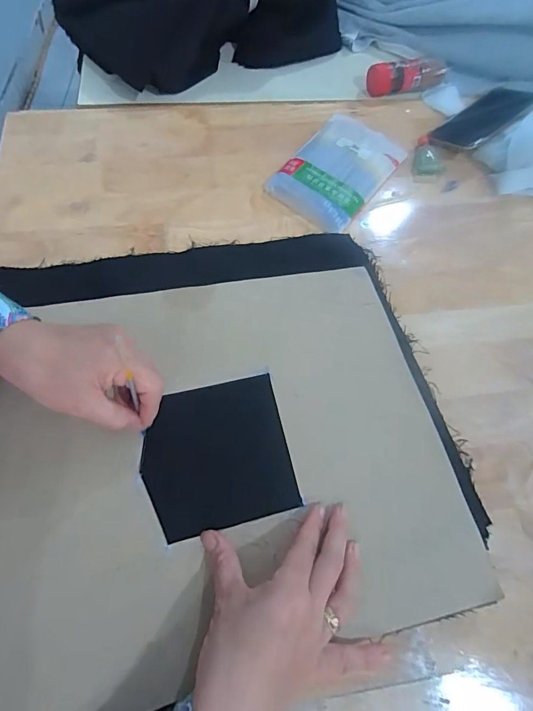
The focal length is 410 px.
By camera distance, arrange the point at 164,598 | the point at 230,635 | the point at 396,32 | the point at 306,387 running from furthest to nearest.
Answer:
the point at 396,32, the point at 306,387, the point at 164,598, the point at 230,635

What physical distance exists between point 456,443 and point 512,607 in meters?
0.126

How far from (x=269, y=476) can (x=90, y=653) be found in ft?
0.555

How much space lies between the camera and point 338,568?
31.2cm

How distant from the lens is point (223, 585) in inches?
11.93

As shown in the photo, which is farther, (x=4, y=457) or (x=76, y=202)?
(x=76, y=202)

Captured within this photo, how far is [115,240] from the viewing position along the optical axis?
0.450 metres

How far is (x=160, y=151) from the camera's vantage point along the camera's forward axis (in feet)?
1.641

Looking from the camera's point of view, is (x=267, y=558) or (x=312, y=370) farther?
(x=312, y=370)

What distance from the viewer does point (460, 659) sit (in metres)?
0.343

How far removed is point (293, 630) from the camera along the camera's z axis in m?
0.278

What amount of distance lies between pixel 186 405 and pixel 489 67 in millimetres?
665

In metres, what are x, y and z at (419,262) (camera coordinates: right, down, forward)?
(0.175, -0.110, 0.465)

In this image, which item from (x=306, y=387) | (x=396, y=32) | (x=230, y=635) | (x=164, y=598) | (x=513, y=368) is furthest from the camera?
(x=396, y=32)

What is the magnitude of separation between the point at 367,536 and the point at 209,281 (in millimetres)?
269

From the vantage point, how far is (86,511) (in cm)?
33.6

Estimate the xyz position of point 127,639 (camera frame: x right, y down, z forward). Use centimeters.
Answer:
(-9.8, 19.4, 30.9)

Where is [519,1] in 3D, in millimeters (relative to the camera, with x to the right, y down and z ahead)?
(359, -503, 536)

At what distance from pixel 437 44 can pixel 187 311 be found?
1.879 feet

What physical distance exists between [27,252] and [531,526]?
55.6cm

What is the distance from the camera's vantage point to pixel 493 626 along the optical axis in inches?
13.84

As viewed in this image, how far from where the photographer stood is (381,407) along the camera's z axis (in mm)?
379
